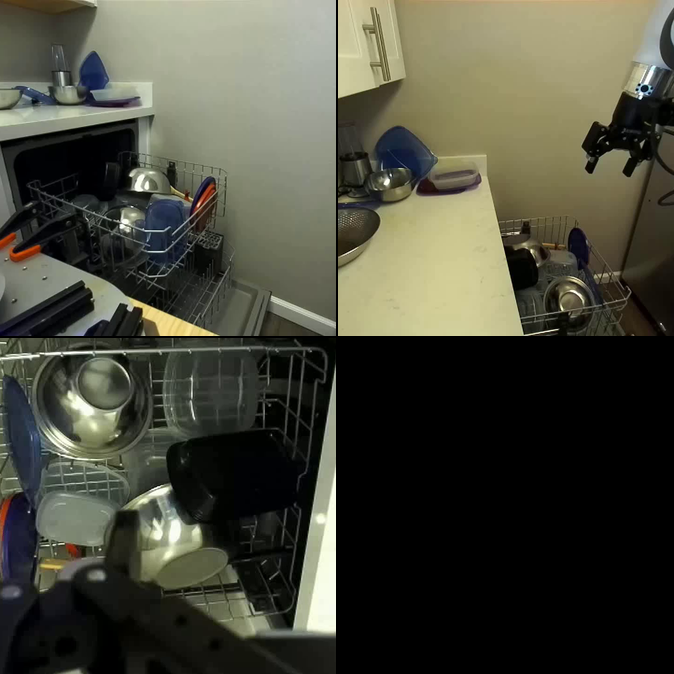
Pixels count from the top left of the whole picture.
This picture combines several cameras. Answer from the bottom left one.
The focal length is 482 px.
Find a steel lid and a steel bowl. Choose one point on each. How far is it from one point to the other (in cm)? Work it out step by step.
Steel lid: at (89, 410), depth ≈ 75.4 cm
Steel bowl: at (174, 542), depth ≈ 82.4 cm
Offset in the image plane ≈ 25.2 cm
Depth offset = 82.4 - 75.4 = 7.0 cm
Straight-line distance = √(offset in the image plane² + depth offset²) = √(25.2² + 7.0²) = 26.2 cm
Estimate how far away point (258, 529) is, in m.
0.992
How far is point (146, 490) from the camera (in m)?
0.836
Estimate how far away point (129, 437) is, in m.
0.786
